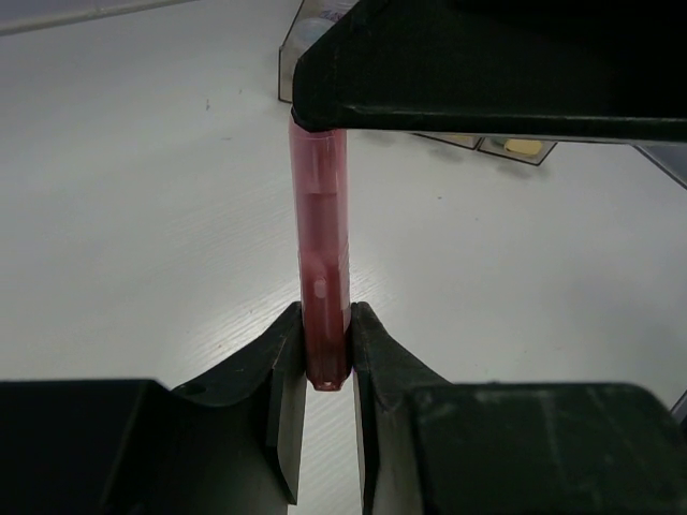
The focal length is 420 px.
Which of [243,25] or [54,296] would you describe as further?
[243,25]

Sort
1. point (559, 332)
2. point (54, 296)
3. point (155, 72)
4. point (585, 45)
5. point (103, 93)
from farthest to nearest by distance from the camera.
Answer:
point (155, 72) → point (103, 93) → point (559, 332) → point (54, 296) → point (585, 45)

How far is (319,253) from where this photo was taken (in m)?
0.104

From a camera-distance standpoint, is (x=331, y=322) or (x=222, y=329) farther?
(x=222, y=329)

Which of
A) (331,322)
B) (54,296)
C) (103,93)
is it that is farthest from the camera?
(103,93)

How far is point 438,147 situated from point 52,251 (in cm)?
39.1

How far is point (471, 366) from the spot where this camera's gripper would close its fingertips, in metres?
0.237

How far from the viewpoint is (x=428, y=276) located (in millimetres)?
386

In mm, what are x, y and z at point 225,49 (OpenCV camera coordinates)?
(-146, -259, 505)

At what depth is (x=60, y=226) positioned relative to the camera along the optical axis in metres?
0.348

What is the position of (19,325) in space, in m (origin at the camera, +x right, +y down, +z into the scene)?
(-0.238, 0.045, 0.302)

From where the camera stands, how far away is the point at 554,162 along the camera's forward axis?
1.646ft

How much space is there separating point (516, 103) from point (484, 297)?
1.070ft

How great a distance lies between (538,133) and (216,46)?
0.524 m

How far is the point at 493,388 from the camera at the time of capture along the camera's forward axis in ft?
0.112

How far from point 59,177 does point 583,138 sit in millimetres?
424

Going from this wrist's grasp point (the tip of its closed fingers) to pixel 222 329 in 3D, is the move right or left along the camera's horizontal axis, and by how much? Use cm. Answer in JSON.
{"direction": "left", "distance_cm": 9.1}

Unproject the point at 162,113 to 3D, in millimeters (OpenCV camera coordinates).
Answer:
(-191, -156, 434)

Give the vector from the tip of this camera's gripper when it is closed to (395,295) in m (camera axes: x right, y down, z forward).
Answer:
(0.049, 0.012, 0.220)

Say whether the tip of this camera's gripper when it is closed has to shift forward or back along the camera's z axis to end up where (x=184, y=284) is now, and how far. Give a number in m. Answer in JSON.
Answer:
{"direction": "forward", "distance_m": 0.191}

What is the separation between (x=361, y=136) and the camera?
0.466 metres

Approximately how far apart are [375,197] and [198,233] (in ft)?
0.568

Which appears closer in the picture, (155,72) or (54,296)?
(54,296)

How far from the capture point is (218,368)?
0.276 ft

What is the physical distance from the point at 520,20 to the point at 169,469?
3.44 inches

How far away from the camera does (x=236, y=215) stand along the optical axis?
38.4 centimetres

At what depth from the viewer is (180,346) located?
12.40 inches
